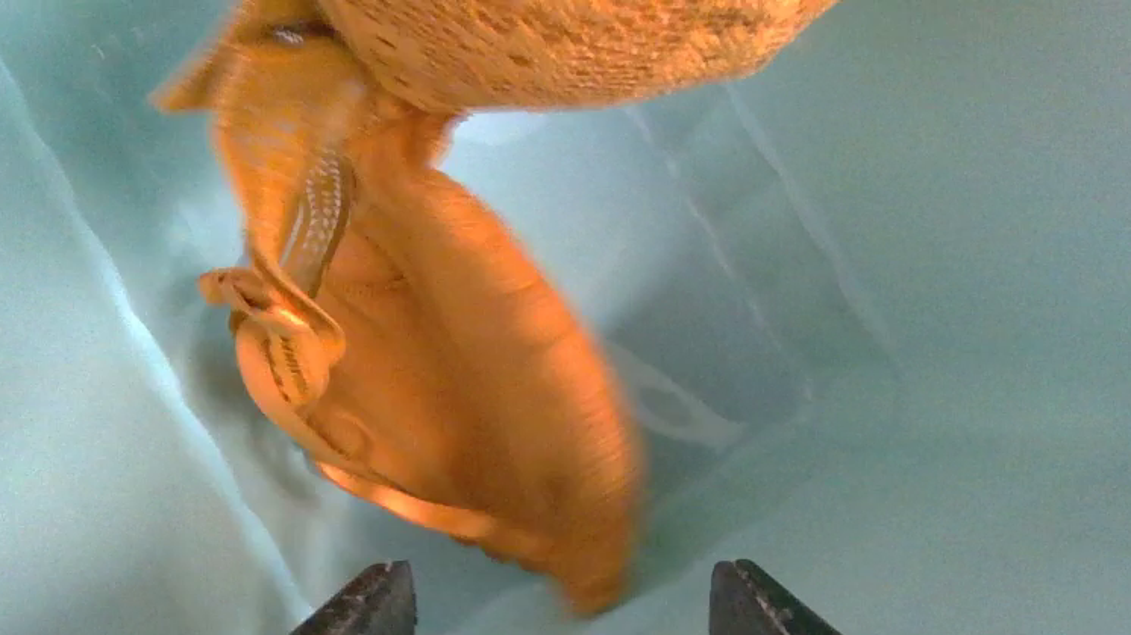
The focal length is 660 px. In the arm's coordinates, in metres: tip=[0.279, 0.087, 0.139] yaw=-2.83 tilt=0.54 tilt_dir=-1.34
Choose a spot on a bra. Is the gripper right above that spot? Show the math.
Bra: pixel (479, 379)
Where the gripper would land: (546, 523)
Error right in the image ~ -0.016 m
Error up in the image ~ 0.038 m
Image right, in the arm's axes = (cos(yaw), sin(yaw)) = (cos(-2.83), sin(-2.83)) = (-0.952, -0.307)
Image up, in the arm's axes = (-sin(yaw), cos(yaw)) = (0.307, -0.952)
Move = error right * image right + error up * image up = -0.016 * (-0.952, -0.307) + 0.038 * (0.307, -0.952) = (0.027, -0.031) m
New position = tip + move = (0.279, 0.087) + (0.027, -0.031) = (0.306, 0.056) m
Length of the move = sqrt(0.027**2 + (-0.031)**2) = 0.041 m
Lined up (within 0.02 m)? 0.041 >= 0.02, so no
